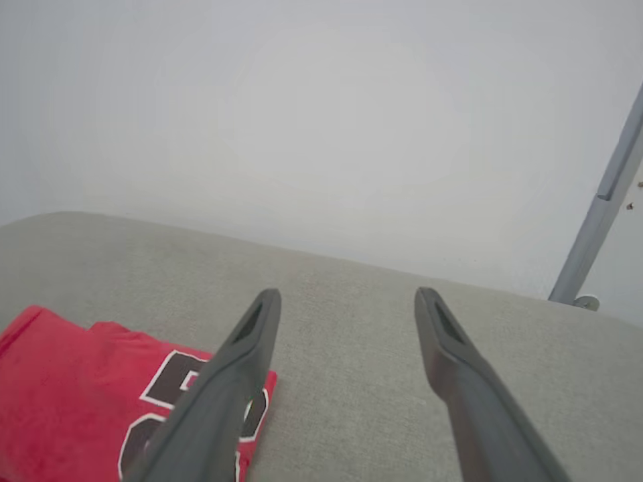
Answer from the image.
* **the surface at (141,369)/the surface at (382,40) closer to camera:** the surface at (141,369)
* **measured depth of the surface at (429,320):** 8.8cm
* **d(the surface at (141,369), the surface at (305,460)):** 13.1cm
* **the surface at (45,73) z distance from camera:** 65.1cm
* **front-most of the surface at (119,294), the surface at (305,460):** the surface at (305,460)
* **the surface at (486,382) camera range:** 6.9cm
